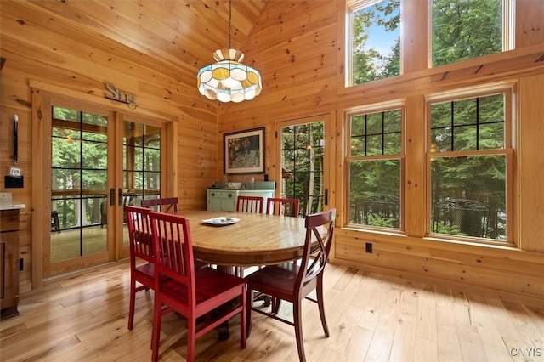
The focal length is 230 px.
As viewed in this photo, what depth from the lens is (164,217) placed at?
4.45 ft

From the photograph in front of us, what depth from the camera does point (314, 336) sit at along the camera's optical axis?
172 centimetres

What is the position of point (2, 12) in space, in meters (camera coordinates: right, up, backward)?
(-2.59, 1.62, -2.22)

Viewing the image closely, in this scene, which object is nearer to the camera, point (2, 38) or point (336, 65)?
point (2, 38)

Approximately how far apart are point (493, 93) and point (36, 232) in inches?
199

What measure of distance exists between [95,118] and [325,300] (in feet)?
11.6

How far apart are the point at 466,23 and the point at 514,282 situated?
2.80 metres

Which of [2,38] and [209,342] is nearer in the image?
[209,342]

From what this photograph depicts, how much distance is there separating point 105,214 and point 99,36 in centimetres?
225

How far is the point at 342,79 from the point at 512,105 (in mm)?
1807

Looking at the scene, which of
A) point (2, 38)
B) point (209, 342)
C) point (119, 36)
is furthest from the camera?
point (119, 36)

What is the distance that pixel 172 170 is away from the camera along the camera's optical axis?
12.4 ft

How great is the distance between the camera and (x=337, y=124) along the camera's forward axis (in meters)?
3.23

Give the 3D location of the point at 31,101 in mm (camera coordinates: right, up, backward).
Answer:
(-2548, 840, -2441)

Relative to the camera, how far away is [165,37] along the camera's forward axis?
11.0 ft

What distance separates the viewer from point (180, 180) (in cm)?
388

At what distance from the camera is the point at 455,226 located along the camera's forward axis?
2619 mm

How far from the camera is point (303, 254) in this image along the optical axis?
1.36 meters

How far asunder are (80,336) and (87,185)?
1.89 m

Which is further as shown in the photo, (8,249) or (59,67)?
(59,67)

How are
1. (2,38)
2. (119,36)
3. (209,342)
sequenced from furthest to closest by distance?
(119,36), (2,38), (209,342)

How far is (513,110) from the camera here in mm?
2328

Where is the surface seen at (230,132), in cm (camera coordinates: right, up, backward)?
(-77, 92, -434)
